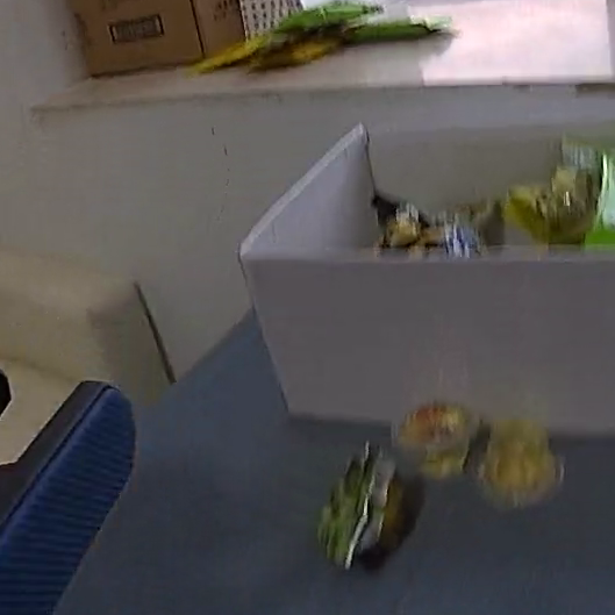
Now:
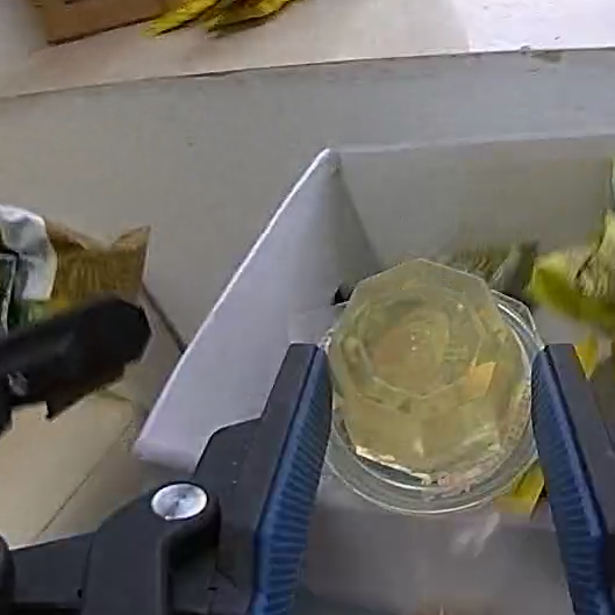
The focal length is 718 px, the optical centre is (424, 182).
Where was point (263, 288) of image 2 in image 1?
[317, 196]
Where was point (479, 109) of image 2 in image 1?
[466, 125]
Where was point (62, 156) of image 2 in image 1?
[95, 165]
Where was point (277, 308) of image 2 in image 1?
[323, 215]
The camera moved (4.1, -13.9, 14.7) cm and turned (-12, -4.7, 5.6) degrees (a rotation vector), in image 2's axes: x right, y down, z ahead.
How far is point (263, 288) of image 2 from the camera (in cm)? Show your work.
Match in image 1: (317, 196)
Lens distortion: small
Corrected for the turn = (317, 196) rotated by (12, 4.7, -5.6) degrees = (370, 52)
Disparity in y = 52 - 288 = -236 px
Pixels from centre = 52 - 182 = -130 px
Depth = (focal length * move down - pixels from centre * move ahead) / disparity = (718 * (-13.9) - (-130) * 14.7) / (-236) = (-9980.2 - (-1911)) / (-236) = -8069.2 / (-236) = 34.2 cm
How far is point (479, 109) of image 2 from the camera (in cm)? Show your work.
Match in image 1: (466, 125)
Lens distortion: small
Corrected for the turn = (466, 125) rotated by (12, 4.7, -5.6) degrees = (515, -39)
Disparity in y = -39 - 109 = -148 px
Pixels from centre = -39 - 182 = -221 px
Depth = (focal length * move down - pixels from centre * move ahead) / disparity = (718 * (-13.9) - (-221) * 14.7) / (-148) = (-9980.2 - (-3248.7)) / (-148) = -6731.5 / (-148) = 45.5 cm
